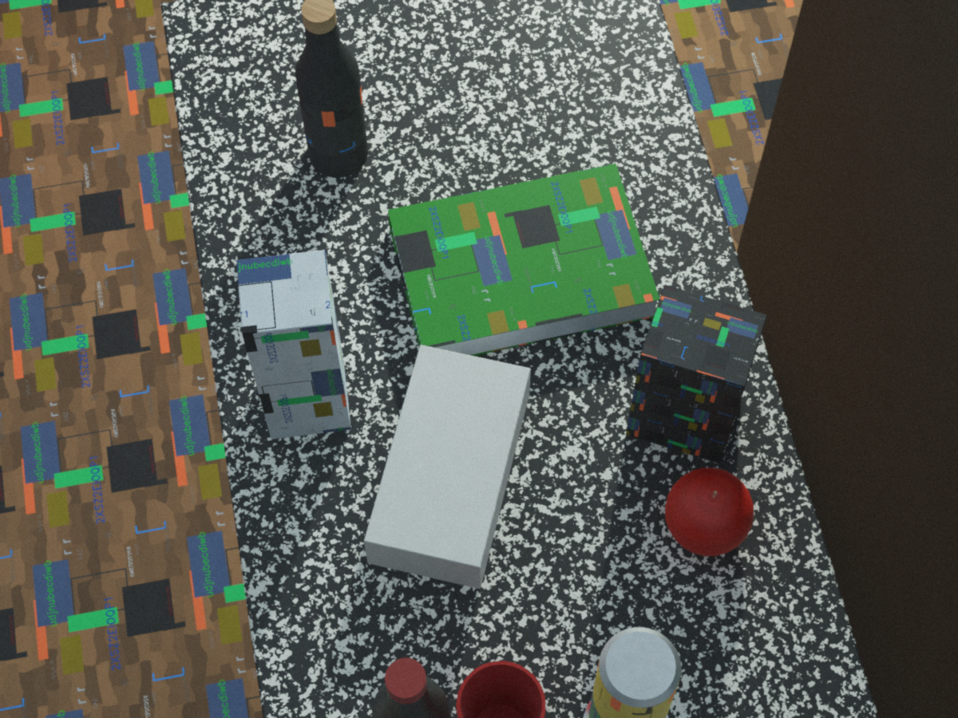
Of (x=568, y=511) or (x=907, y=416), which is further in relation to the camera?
(x=907, y=416)

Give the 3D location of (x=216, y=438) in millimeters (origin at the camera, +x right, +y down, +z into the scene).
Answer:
(-389, 118, 2537)

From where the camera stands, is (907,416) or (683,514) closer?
(683,514)

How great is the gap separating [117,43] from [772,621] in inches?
69.95

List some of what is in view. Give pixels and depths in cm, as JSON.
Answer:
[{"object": "box", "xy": [693, 372], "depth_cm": 143.0}]

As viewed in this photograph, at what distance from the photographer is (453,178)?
1708 mm

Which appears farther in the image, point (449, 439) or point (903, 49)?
point (903, 49)

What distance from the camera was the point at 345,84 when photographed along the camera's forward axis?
1582mm

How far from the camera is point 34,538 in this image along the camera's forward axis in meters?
2.468

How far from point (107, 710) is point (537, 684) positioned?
1.139 m

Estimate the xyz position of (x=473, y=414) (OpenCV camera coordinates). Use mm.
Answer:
(-5, 50, 1529)

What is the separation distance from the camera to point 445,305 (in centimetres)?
160.3

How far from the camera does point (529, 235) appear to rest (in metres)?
1.636

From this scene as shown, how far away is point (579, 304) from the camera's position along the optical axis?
1.603 meters

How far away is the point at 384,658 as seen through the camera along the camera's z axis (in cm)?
148.9

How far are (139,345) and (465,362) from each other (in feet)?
3.836

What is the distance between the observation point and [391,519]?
58.45 inches

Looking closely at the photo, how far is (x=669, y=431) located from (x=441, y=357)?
0.711 feet
